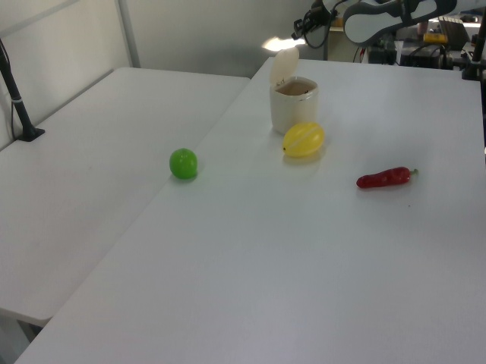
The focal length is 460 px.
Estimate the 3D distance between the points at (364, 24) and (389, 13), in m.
0.060
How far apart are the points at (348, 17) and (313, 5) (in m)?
0.187
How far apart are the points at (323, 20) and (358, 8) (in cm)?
18.0
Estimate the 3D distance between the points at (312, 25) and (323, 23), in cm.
4.1
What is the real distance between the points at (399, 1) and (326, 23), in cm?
27.1
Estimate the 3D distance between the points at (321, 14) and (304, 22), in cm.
5.7
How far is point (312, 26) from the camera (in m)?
1.268
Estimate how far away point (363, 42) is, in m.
1.079
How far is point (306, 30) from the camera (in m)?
1.294
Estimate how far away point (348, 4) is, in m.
1.148
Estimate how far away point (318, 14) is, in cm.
121.7
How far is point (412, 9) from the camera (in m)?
0.980
